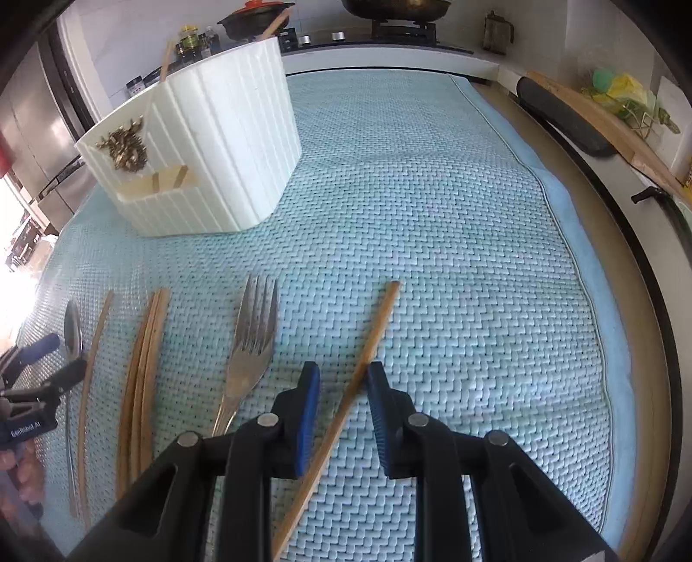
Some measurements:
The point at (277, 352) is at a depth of 0.136 metres.
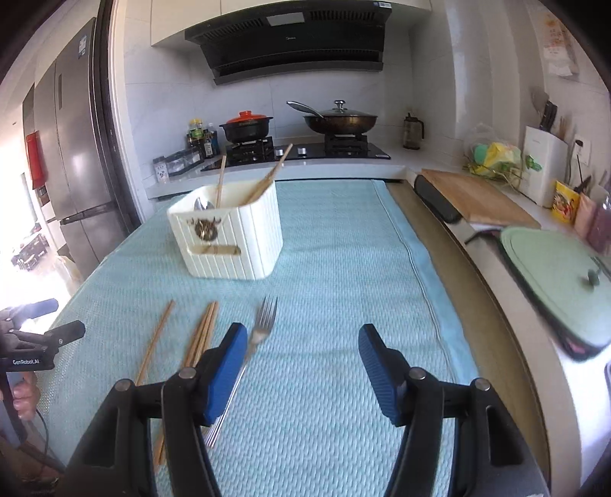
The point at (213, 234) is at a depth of 0.316 metres.
